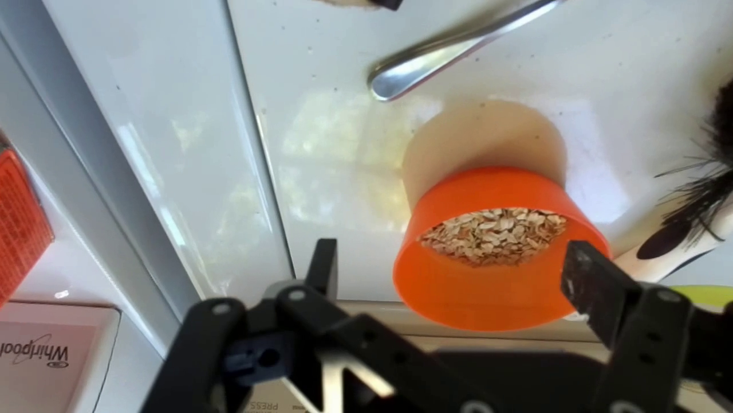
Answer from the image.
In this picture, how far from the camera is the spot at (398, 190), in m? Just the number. 0.263
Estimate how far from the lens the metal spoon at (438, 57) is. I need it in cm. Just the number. 19.9
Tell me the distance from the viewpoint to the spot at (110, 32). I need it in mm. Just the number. 204
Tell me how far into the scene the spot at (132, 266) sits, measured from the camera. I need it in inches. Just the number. 14.9
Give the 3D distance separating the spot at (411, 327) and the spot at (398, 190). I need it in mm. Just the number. 157
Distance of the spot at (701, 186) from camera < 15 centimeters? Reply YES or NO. NO.
